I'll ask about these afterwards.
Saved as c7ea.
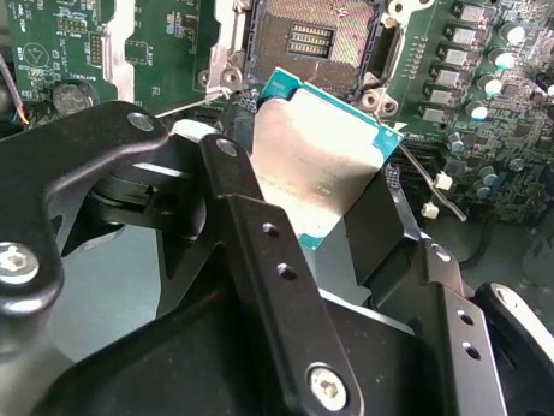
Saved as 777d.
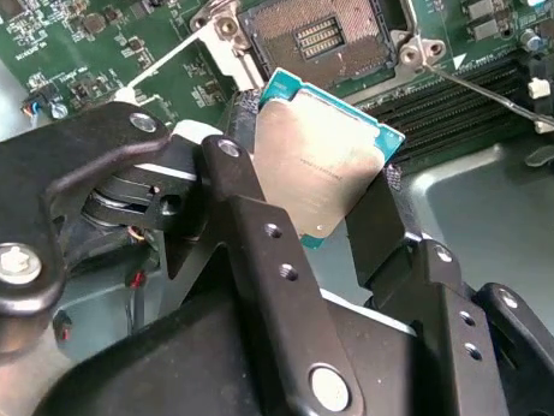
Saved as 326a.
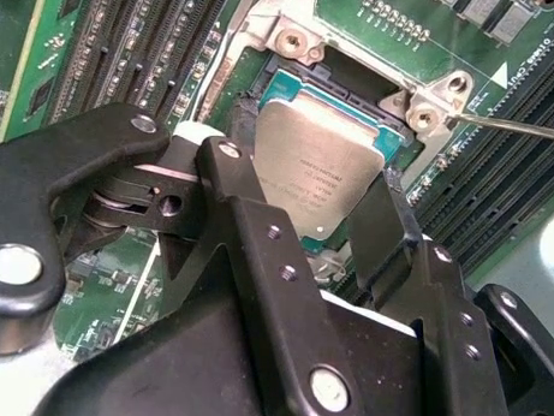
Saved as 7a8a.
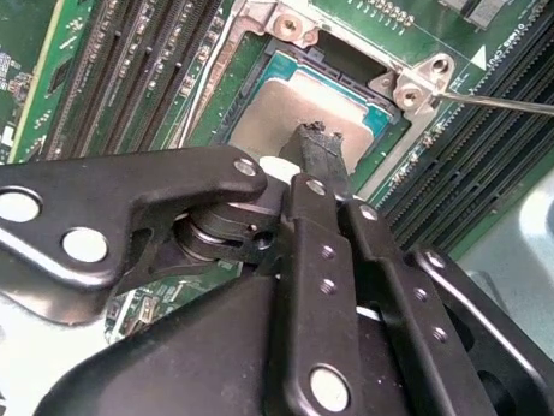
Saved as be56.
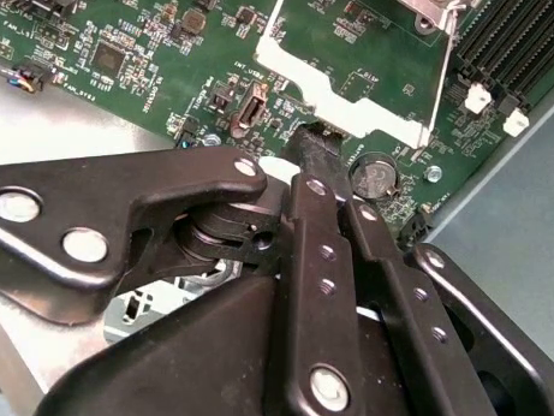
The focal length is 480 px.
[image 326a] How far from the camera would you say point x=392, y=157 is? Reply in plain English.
The camera depth at point x=392, y=157 is 15.2 centimetres.

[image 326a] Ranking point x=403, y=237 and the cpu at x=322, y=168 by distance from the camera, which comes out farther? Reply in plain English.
Of point x=403, y=237 and the cpu at x=322, y=168, the more distant from the viewpoint is the cpu at x=322, y=168.

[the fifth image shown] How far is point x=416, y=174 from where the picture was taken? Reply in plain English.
Point x=416, y=174 appears at a camera distance of 21.8 centimetres.

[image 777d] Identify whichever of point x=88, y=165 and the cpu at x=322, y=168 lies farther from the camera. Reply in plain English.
Of point x=88, y=165 and the cpu at x=322, y=168, the one sitting further away is the cpu at x=322, y=168.

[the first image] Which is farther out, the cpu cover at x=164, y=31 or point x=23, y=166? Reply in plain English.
Comparing the cpu cover at x=164, y=31 with point x=23, y=166, the object at greater depth is the cpu cover at x=164, y=31.

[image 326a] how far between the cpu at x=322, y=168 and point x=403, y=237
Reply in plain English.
Point x=403, y=237 lies at a distance from the cpu at x=322, y=168 of about 3.9 centimetres.

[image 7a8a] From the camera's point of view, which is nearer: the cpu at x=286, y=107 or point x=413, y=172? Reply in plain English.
Between the cpu at x=286, y=107 and point x=413, y=172, the one that comes first in depth is the cpu at x=286, y=107.

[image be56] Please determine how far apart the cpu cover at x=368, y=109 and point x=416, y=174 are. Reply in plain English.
The real-world distance between the cpu cover at x=368, y=109 and point x=416, y=174 is approximately 8.5 centimetres.

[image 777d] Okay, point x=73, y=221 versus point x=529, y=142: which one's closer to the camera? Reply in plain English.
Comparing point x=73, y=221 with point x=529, y=142, the nearer to the camera is point x=73, y=221.

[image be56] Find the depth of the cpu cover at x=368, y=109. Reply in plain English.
The cpu cover at x=368, y=109 lies at roughly 14.3 centimetres from the camera.

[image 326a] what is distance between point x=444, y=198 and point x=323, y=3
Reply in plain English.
Measured in 3D, the distance from point x=444, y=198 to point x=323, y=3 is 7.8 centimetres.

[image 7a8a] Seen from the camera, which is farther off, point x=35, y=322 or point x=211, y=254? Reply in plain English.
From the camera's viewpoint, the farther of point x=35, y=322 and point x=211, y=254 is point x=211, y=254.

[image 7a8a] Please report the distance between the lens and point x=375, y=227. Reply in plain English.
The camera sees point x=375, y=227 at a depth of 12.2 centimetres.

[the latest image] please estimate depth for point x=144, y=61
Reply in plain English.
Point x=144, y=61 sits 18.6 centimetres from the camera.

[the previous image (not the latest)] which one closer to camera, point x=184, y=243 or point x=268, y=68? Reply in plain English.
Of point x=184, y=243 and point x=268, y=68, the one in front from the camera's view is point x=184, y=243.

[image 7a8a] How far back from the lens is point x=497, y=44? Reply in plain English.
Along the camera's viewing axis, point x=497, y=44 is 15.0 centimetres out.

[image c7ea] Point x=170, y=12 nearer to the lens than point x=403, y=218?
no

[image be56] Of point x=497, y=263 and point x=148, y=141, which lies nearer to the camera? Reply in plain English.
Of point x=497, y=263 and point x=148, y=141, nearest the camera position is point x=497, y=263.

